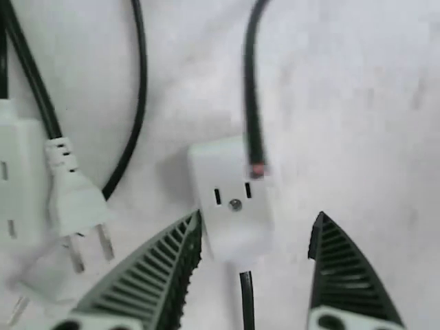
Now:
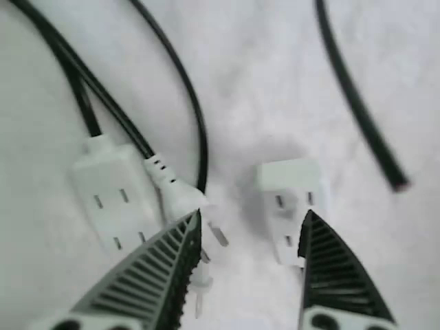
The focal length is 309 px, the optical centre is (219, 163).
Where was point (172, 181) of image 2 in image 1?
[70, 171]
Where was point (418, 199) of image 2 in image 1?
hidden
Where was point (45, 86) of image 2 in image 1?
out of view
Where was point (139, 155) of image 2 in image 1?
[43, 133]
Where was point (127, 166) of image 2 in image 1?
[22, 139]
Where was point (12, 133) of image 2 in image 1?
out of view
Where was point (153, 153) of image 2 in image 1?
[61, 135]
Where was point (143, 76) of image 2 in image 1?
[73, 57]
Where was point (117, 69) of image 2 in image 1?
[49, 43]
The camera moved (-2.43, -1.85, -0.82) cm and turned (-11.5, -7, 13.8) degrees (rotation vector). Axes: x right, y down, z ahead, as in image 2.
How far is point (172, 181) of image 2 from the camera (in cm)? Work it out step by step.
Match in image 1: (70, 171)
Lens distortion: small
Without the rotation = (70, 171) rotated by (11.5, 7, -13.8) degrees = (112, 140)
Disparity in x = 112 - 172 = -60 px
Pixels from centre = 112 - 219 = -107 px
Depth = (focal length * move right - pixels from centre * move ahead) / disparity = (309 * (-2.43) - (-107) * (-0.82)) / (-60) = (-750.87 - 87.74) / (-60) = -838.61 / (-60) = 14.0 cm
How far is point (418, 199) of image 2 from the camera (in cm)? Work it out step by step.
Match in image 1: hidden, so can't triangulate
Depth by eye ~ 15.6 cm
